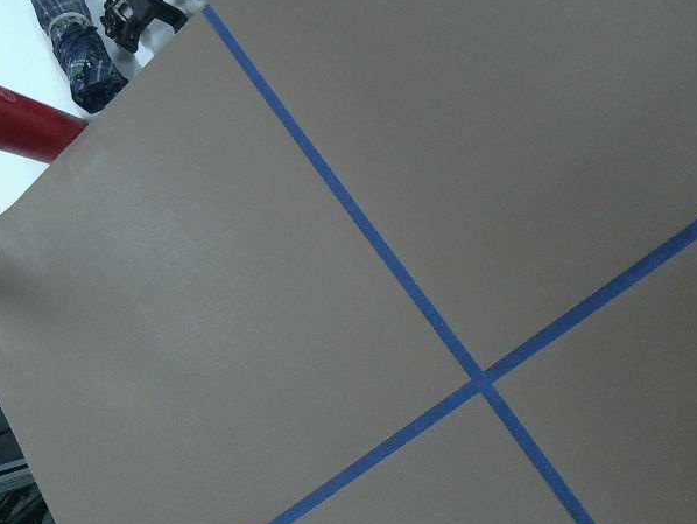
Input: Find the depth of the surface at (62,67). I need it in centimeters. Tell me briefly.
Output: The surface at (62,67) lies at roughly 61.5 centimeters from the camera.
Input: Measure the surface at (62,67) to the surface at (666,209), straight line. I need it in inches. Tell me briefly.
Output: The estimated distance from the surface at (666,209) to the surface at (62,67) is 24.5 inches.
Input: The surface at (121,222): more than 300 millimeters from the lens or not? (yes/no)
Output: Yes
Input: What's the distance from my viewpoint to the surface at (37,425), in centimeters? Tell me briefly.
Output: Measured from the camera, the surface at (37,425) is 51.6 centimeters away.
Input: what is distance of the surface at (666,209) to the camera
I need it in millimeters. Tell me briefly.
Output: The camera sees the surface at (666,209) at a depth of 351 millimeters.
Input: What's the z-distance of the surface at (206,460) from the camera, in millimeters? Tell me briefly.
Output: From where the picture was taken, the surface at (206,460) is about 452 millimeters away.
